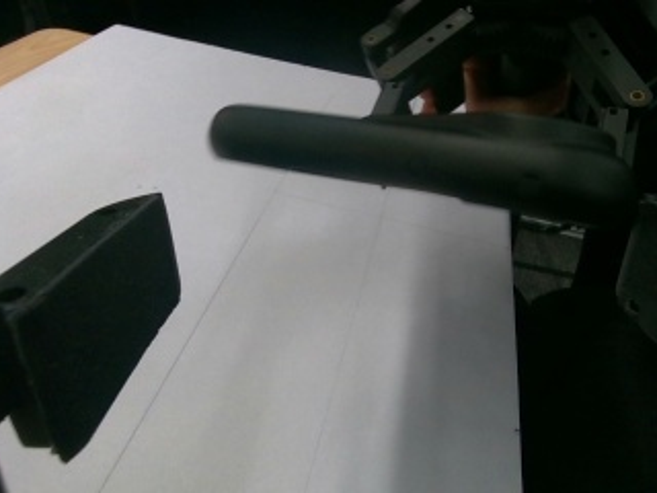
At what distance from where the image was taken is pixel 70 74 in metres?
0.49

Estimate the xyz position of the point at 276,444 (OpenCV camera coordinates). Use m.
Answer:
(-0.027, 0.103, 0.235)

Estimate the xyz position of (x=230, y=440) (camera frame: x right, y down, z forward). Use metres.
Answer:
(-0.050, 0.101, 0.236)

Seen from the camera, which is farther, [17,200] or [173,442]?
[17,200]

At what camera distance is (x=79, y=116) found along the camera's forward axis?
1.442 feet

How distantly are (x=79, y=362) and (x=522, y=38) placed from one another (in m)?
0.20

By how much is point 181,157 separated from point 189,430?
0.25m

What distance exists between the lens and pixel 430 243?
35.2 centimetres

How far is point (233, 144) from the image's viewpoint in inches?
3.31

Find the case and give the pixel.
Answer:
(428, 155)

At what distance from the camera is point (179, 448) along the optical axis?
231mm

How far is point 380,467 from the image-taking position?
229 millimetres

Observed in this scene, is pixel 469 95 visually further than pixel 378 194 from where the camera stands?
No

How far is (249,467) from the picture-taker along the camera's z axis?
0.744ft

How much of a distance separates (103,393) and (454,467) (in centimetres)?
21.0

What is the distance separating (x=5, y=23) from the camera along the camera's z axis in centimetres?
154.4

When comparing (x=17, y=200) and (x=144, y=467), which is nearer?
(x=144, y=467)

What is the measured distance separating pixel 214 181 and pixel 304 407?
0.21 meters
